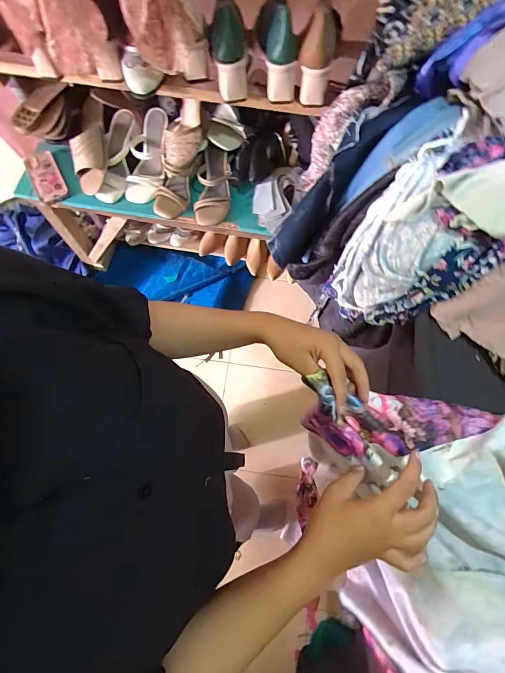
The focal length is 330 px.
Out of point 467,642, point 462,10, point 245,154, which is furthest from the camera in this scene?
point 245,154

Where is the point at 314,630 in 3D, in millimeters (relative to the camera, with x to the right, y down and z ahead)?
(209, 994, 1111)

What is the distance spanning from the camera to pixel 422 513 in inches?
12.55

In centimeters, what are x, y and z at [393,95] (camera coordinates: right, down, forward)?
(21.7, -37.0, 50.6)

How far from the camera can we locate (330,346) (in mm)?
355

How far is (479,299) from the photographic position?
0.443 meters

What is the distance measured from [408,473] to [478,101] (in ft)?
1.523

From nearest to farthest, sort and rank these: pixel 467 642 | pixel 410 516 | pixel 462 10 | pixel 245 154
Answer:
pixel 410 516, pixel 467 642, pixel 462 10, pixel 245 154

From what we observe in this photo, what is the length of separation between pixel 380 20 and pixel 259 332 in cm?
49.6

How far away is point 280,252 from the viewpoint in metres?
0.627

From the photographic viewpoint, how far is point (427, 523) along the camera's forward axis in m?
0.315

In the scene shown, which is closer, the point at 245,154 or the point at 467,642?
the point at 467,642

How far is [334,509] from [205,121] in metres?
0.886

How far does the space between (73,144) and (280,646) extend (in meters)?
1.667

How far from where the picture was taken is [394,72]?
488 millimetres

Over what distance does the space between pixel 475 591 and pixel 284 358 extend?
0.335m

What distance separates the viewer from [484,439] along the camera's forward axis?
0.399m

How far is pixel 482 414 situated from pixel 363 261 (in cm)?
27.0

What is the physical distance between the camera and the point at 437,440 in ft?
1.332

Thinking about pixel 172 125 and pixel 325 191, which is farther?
pixel 172 125

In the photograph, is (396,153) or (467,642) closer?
(467,642)

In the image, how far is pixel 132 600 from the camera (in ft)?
1.242

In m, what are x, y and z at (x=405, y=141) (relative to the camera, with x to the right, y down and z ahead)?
(0.216, -0.275, 0.464)
